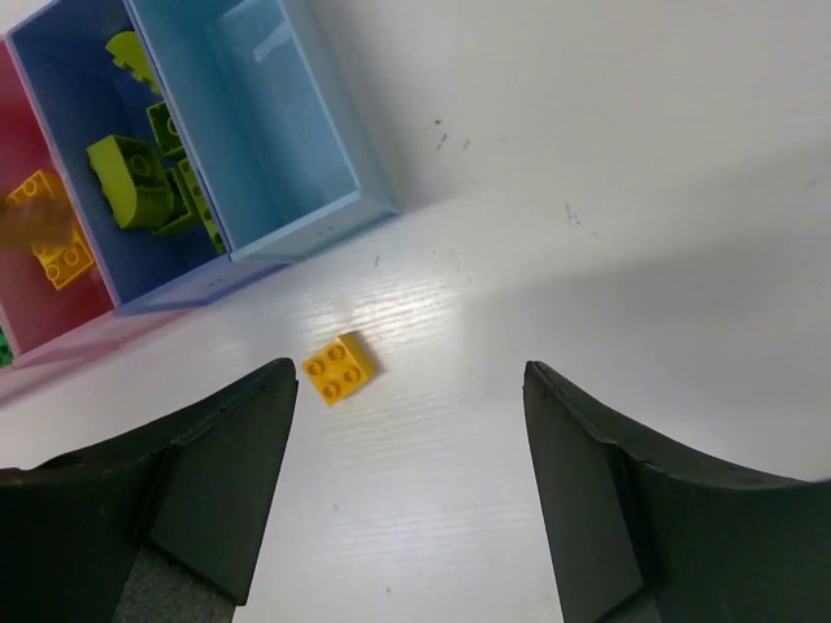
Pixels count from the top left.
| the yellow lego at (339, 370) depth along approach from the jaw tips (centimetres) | 8 |
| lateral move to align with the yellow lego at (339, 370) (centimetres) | left: 5 |
